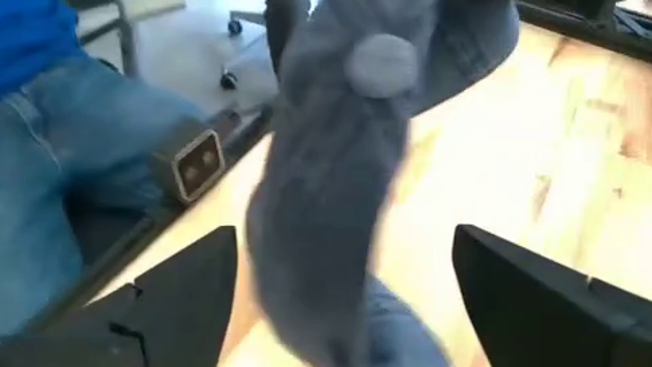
Any idea how far pixel (108, 46) is from pixel (63, 30)? (in inches) Use a full sentence. Answer: Taking depth into account, pixel (108, 46) and pixel (63, 30) are 50.1 inches apart.
camera to pixel (7, 330) distance pls
(in inches) Use a full sentence. Answer: The distance between the lens and pixel (7, 330) is 18.3 inches.
Depth estimate for pixel (63, 30), please. (in inches) Use a full sentence. Answer: The estimated depth of pixel (63, 30) from the camera is 26.2 inches.
For pixel (245, 0) and pixel (106, 237), whose distance to the camera is larger? Use a full sentence. Answer: Of pixel (245, 0) and pixel (106, 237), the one farther from the camera is pixel (245, 0).
How much farther than pixel (475, 284) is pixel (160, 215) from the camera? (in inches) Use a full sentence. Answer: Along the optical axis, pixel (160, 215) is offset behind pixel (475, 284) by 8.7 inches.
